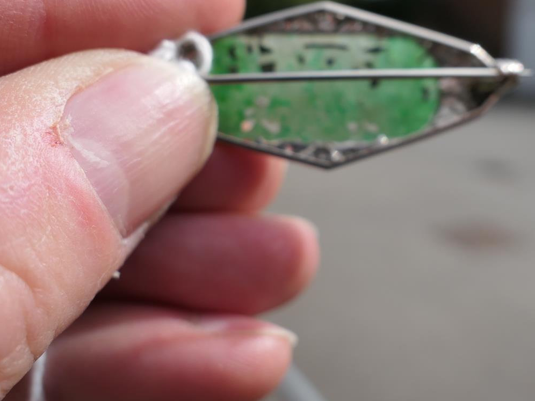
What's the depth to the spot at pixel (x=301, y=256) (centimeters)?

8.0 centimeters

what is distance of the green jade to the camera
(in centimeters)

6.7 centimeters

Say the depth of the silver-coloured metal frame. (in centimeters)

6.5 centimeters

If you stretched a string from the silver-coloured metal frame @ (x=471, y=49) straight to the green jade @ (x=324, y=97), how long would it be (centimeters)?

1.5 centimeters

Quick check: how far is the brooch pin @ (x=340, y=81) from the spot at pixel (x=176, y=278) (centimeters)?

3.0 centimeters

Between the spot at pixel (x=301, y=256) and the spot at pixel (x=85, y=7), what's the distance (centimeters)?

3.7 centimeters

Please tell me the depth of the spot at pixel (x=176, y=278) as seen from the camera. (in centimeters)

7.8 centimeters

